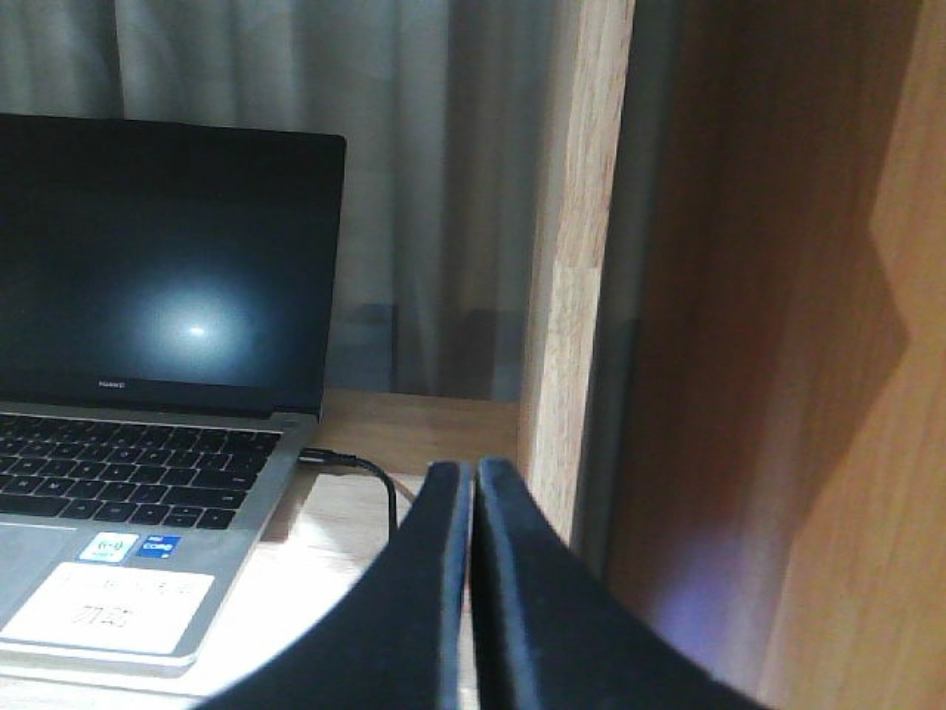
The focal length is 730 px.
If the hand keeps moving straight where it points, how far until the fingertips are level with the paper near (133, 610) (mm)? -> 182 mm.
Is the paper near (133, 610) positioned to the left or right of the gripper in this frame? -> Left.
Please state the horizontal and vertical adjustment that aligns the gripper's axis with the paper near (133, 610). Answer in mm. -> 160 mm left, then 181 mm down.
